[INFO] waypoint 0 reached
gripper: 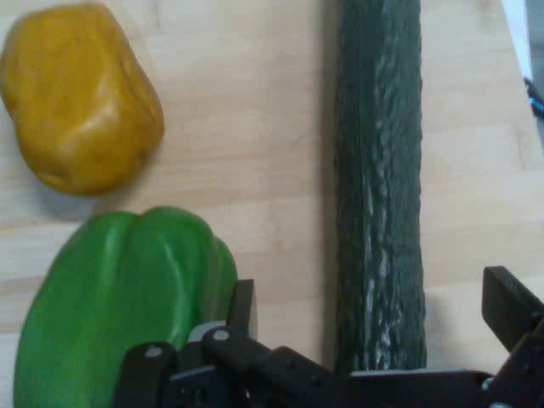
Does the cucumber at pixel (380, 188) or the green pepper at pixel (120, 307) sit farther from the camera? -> The cucumber.
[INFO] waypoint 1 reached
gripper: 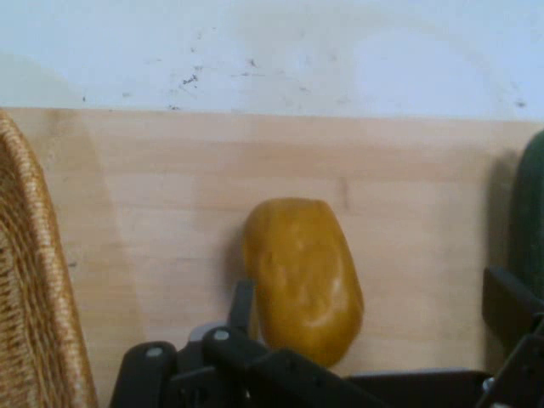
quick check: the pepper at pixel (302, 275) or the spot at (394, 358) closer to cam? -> The pepper at pixel (302, 275).
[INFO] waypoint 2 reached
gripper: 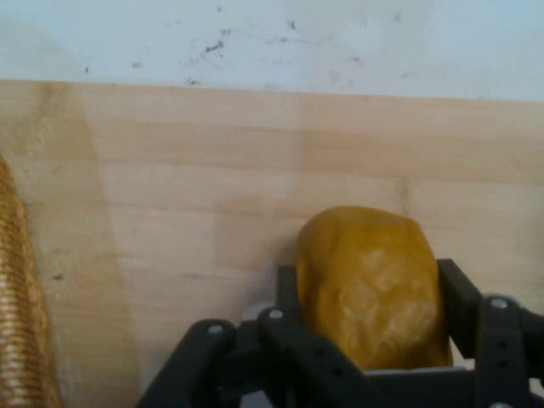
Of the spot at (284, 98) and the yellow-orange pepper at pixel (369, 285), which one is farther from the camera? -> The spot at (284, 98).
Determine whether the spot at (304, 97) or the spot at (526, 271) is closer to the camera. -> The spot at (526, 271).
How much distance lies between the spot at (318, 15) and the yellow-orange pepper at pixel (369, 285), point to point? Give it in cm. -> 21.2 centimetres.
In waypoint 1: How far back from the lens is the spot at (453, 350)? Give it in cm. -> 30.1 centimetres.
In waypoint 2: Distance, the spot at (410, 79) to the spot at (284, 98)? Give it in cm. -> 7.4 centimetres.
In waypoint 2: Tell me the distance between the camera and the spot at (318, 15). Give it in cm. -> 31.6 centimetres.
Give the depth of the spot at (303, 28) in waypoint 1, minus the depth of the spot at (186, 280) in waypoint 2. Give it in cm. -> 15.8 centimetres.
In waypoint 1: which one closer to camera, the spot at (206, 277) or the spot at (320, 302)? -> The spot at (320, 302).
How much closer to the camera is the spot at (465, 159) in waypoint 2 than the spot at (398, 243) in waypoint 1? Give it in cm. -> 5.9 centimetres.
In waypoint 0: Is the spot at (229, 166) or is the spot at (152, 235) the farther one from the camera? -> The spot at (229, 166).
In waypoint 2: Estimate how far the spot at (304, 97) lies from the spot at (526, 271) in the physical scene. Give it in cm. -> 14.3 centimetres.
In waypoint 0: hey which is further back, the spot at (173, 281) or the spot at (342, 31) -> The spot at (342, 31).
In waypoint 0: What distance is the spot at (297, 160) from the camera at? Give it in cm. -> 26.3 centimetres.
